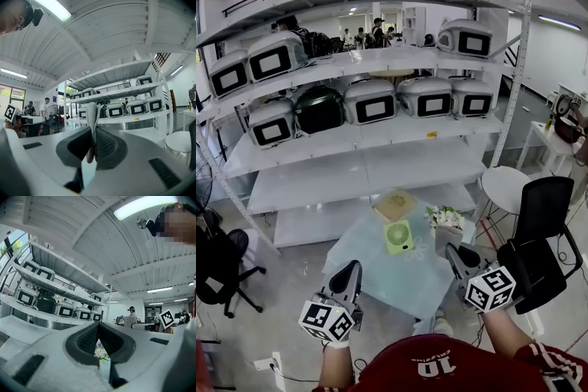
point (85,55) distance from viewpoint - 142 cm
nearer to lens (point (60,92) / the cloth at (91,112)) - The cloth at (91,112)
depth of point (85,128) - 9 cm
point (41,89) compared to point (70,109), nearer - Point (41,89)
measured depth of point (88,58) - 156 cm
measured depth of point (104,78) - 133 cm
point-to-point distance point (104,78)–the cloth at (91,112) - 132 cm
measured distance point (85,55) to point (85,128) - 188 cm
